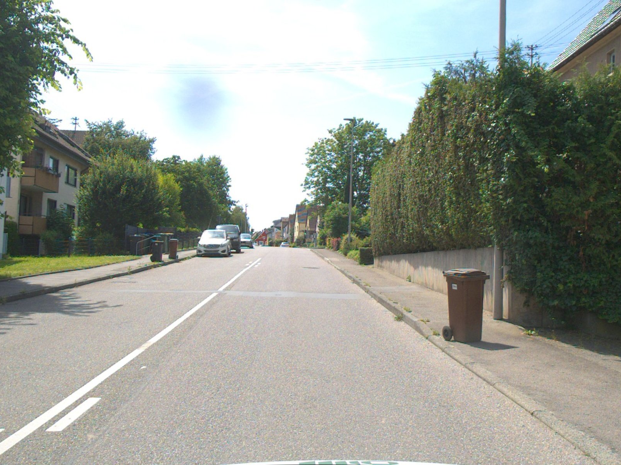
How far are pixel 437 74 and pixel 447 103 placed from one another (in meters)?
0.65

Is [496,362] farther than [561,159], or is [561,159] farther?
[561,159]

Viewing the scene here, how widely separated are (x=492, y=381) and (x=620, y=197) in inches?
177

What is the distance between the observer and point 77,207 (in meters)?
46.6

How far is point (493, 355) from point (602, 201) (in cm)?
325

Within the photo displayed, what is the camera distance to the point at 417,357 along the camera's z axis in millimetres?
7811

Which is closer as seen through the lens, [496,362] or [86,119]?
[496,362]

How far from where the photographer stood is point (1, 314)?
11041 mm

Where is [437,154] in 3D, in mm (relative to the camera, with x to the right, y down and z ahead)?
(2642, -1547, 12997)

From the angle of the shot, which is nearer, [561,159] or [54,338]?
[54,338]

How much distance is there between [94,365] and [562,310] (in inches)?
282

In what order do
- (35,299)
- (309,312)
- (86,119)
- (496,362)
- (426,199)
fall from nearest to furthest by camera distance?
(496,362) < (309,312) < (35,299) < (426,199) < (86,119)

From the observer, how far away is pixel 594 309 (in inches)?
377

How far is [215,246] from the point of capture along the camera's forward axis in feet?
121

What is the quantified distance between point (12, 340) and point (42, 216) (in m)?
33.8

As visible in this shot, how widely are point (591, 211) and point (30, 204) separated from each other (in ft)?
122

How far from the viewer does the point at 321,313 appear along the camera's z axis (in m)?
11.8

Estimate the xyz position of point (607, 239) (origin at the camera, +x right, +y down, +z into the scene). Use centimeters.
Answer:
(468, 10, 985)

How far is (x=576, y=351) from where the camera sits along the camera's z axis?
25.5ft

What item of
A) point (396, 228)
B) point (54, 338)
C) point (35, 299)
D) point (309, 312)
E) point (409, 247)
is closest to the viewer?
point (54, 338)

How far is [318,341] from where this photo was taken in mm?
8862

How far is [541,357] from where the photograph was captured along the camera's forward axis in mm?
7454

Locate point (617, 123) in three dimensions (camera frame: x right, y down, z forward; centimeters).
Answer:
(457, -155, 928)
